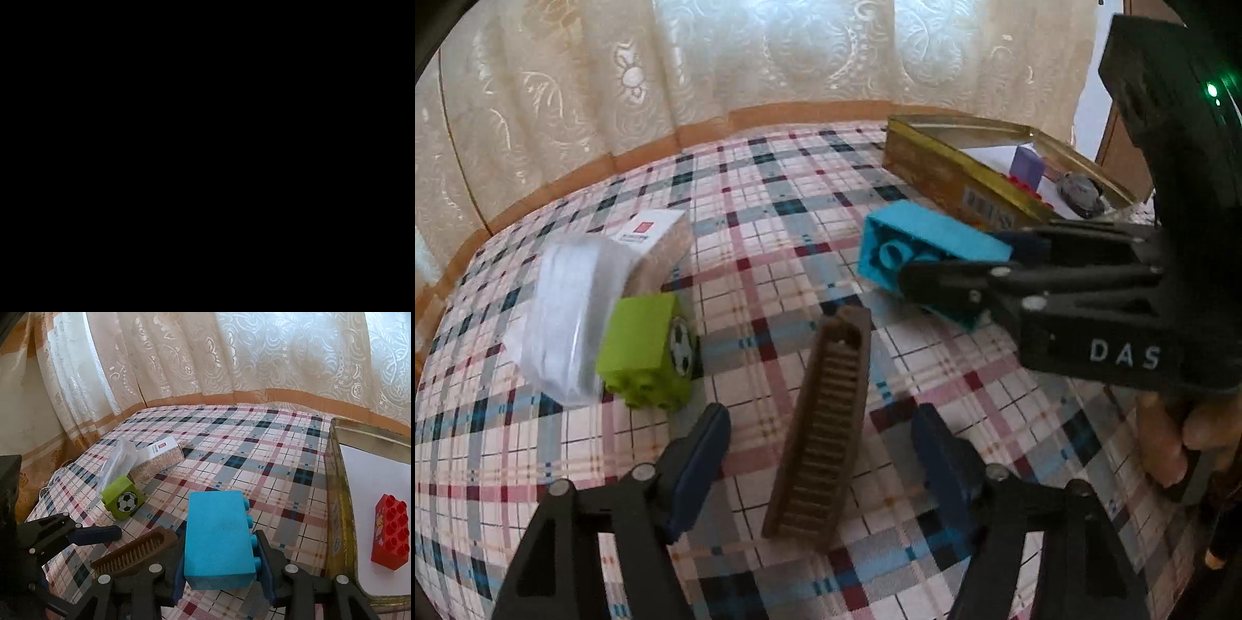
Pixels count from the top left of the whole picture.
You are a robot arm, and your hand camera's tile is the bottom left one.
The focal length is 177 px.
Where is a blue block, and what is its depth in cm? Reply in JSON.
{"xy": [217, 534], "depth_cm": 10.1}
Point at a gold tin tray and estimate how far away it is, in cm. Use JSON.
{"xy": [335, 492], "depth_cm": 12.4}
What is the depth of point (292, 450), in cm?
21.7
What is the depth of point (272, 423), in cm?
27.9
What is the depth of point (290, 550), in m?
0.130
